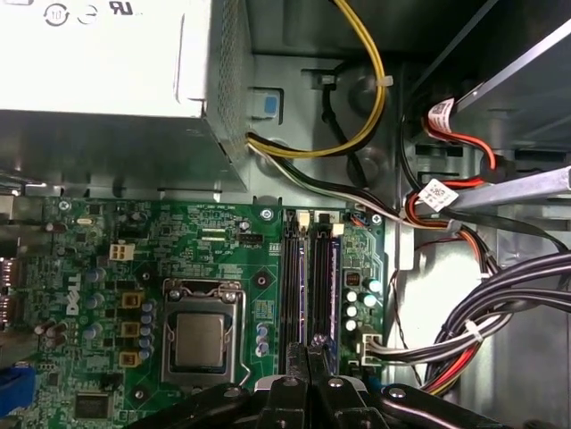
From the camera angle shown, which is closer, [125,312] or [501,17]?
[501,17]

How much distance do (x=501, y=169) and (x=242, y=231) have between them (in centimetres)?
14.9

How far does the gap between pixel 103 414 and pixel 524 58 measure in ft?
0.954

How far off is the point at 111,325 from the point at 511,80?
10.03 inches

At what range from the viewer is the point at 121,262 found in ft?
0.754

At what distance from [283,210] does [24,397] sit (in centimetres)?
19.9

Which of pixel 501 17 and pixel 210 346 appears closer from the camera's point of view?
pixel 501 17

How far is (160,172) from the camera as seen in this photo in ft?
0.584

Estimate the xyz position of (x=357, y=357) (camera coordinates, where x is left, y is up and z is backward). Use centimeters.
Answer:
(-4.5, -8.6, -22.0)

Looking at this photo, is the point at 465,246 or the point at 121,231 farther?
the point at 465,246

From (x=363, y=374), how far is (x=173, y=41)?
205 mm

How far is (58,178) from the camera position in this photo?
210mm

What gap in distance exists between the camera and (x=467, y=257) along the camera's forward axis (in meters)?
0.252

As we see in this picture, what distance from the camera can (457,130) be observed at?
206mm

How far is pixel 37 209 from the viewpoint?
226 millimetres

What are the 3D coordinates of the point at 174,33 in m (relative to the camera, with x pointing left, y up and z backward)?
(0.029, 0.050, -0.094)

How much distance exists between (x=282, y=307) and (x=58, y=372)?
0.150 m

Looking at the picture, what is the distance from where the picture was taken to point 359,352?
0.698 ft

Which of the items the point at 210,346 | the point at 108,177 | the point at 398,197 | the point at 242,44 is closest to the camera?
the point at 242,44

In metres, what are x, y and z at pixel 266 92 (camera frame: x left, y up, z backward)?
(0.013, 0.090, -0.251)

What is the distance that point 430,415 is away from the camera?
8.6 cm

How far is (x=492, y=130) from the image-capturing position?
207mm

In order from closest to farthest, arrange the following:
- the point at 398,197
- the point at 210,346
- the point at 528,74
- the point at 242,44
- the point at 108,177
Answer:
the point at 528,74, the point at 242,44, the point at 108,177, the point at 210,346, the point at 398,197
